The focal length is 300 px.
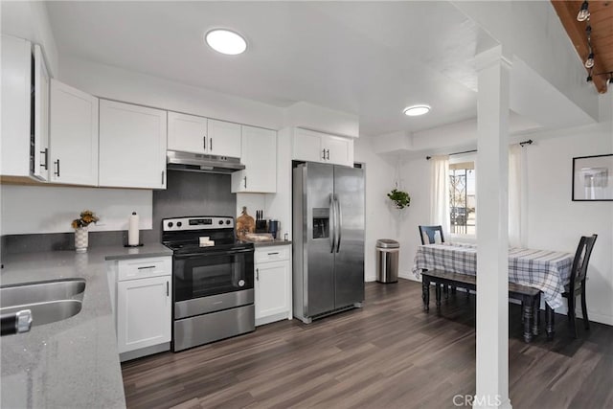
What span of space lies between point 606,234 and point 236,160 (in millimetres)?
4239

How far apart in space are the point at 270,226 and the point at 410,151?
300 cm

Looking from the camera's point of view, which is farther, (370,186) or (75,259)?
(370,186)

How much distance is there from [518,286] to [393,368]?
5.29 feet

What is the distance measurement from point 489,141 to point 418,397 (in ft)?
5.79

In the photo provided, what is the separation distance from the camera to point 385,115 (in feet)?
13.3

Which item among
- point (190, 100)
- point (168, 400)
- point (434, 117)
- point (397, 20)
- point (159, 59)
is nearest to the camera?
point (397, 20)

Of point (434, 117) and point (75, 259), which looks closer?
point (75, 259)

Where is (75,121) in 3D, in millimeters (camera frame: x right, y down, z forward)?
(-1809, -652, 2338)

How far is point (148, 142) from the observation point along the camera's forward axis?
279cm

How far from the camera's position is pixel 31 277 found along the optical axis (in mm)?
1749

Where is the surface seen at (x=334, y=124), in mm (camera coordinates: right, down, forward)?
(357, -1006, 3781)

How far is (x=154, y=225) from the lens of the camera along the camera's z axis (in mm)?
3127

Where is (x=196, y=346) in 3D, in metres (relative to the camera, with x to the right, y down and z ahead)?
(-1.02, 1.31, 2.77)

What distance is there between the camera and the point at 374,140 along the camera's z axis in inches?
211

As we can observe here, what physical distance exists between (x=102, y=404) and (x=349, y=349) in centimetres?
246

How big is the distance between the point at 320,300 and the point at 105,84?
3.00m

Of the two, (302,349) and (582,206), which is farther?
(582,206)

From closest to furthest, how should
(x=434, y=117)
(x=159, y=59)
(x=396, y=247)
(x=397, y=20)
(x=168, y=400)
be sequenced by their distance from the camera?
1. (x=397, y=20)
2. (x=168, y=400)
3. (x=159, y=59)
4. (x=434, y=117)
5. (x=396, y=247)

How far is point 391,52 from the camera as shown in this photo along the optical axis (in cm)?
237

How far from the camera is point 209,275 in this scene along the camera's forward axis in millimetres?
2867

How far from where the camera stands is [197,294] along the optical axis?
2.79 meters

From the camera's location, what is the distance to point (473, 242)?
455 centimetres
